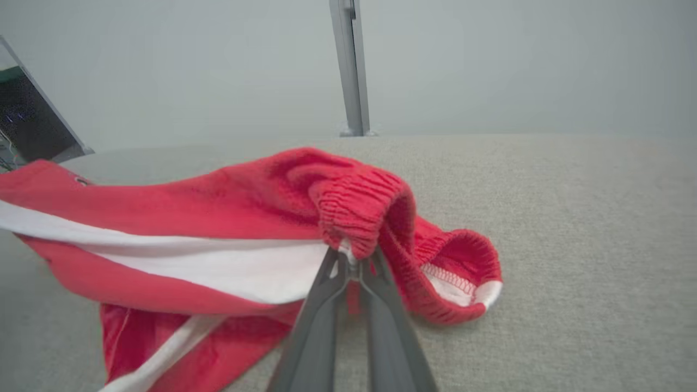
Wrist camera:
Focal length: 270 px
Query: Tell me how far into the scene the ribbed elastic waistband at [360, 204] sits, measured from the camera. Answer in a sentence.
Result: It's 96 mm away.
Query: Estimate the true distance between the point at [107, 255] and the point at [52, 118]. Tell me briefly.
Result: ~1187 mm
Query: I need to know if the point at [188, 362] is closer than 80 mm to the camera. (Y/N)
Result: N.
Query: Camera distance of the point at [586, 49]? Tell me briefly.
Result: 457 mm, roughly.
Query: What is the distance between the camera and the point at [430, 331]? Tell me briefly.
Result: Estimated at 144 mm.
Query: Compute the depth of the point at [52, 118] in camera coordinates. Tell me briefly.
Result: Roughly 865 mm from the viewpoint.
Query: Check: the point at [525, 43] nearer than 830 mm to camera? (Y/N)
Result: Y.
